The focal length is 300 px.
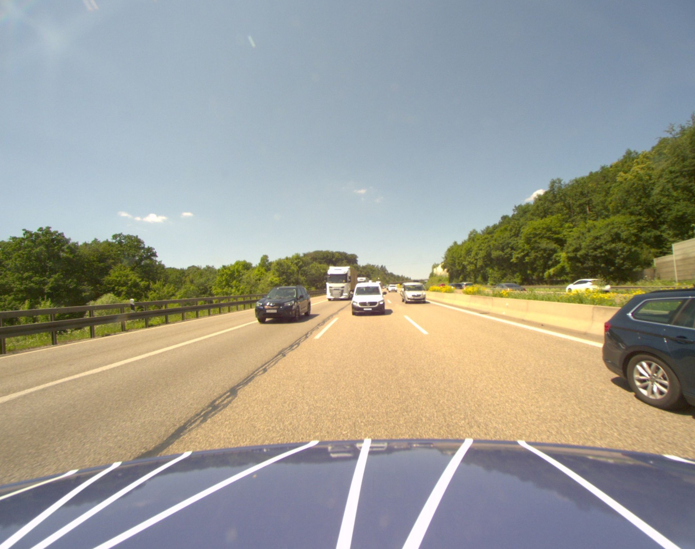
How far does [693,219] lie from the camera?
3895 cm

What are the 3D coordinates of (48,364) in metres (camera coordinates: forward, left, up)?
(7.76, 7.25, -2.21)

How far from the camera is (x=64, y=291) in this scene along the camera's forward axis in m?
55.3

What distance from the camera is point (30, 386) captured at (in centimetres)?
589

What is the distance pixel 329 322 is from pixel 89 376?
8.96 metres

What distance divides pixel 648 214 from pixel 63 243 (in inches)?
3797

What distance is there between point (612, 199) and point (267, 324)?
2319 inches

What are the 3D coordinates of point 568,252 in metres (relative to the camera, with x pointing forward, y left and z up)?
(38.60, -29.91, 2.96)

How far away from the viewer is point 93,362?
774cm

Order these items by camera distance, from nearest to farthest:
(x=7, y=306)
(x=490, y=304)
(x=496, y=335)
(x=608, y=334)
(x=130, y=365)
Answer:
(x=608, y=334)
(x=130, y=365)
(x=496, y=335)
(x=490, y=304)
(x=7, y=306)

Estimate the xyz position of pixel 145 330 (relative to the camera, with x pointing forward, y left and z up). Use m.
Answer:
(14.26, 9.16, -2.60)

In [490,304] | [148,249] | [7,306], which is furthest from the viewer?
[148,249]

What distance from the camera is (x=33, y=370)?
716cm

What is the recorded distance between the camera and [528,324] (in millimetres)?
10840

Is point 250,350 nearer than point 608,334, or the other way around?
point 608,334

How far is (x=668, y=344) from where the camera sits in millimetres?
3078

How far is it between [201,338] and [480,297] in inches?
606

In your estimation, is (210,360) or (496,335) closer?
(210,360)

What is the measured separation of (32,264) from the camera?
1984 inches

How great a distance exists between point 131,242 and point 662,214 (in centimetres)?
10814

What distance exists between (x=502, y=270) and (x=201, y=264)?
73.1 m

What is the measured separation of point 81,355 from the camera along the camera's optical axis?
8599mm

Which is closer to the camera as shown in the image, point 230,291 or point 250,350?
point 250,350
